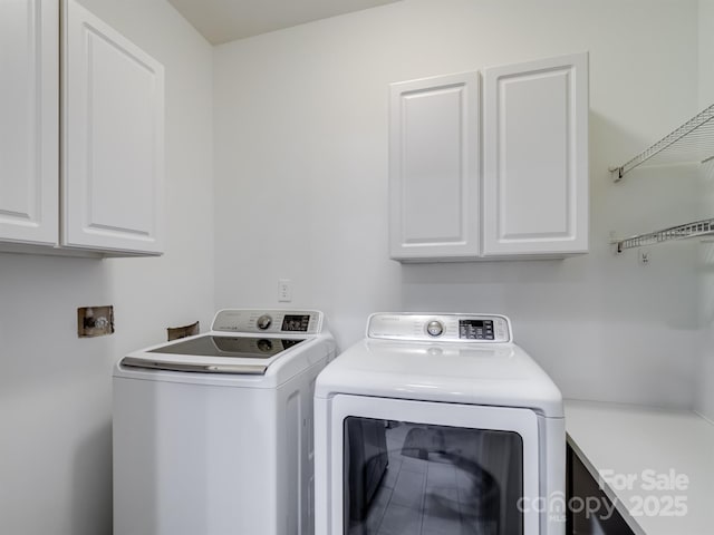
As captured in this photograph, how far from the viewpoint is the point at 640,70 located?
156cm

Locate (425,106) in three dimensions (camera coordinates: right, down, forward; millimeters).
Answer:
(299, -702, 1532)

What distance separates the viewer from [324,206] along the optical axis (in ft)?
6.57

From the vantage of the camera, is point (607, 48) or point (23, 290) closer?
point (23, 290)

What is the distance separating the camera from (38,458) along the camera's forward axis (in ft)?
4.15

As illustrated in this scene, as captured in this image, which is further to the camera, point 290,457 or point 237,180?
point 237,180

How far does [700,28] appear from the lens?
4.86ft

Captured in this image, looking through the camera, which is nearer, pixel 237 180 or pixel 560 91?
pixel 560 91

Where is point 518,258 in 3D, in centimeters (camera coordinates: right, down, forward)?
(74, -4, 161)

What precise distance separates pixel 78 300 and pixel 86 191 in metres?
0.54

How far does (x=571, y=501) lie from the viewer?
1451 millimetres

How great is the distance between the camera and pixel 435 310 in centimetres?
182

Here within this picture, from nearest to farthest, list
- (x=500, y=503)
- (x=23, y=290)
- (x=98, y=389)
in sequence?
(x=500, y=503), (x=23, y=290), (x=98, y=389)

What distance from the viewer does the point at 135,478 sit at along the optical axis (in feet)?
4.25

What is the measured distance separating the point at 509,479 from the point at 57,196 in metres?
1.54

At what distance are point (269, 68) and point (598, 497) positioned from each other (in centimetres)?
276

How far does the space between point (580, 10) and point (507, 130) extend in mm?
788

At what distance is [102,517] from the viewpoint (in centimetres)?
150

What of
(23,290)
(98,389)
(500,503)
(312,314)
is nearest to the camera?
(500,503)

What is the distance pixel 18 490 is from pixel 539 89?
2388 mm

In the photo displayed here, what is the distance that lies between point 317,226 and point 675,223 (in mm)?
1673

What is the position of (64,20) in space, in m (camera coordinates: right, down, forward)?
(-0.86, -0.73, 1.04)

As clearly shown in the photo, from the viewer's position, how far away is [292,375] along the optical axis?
133 centimetres
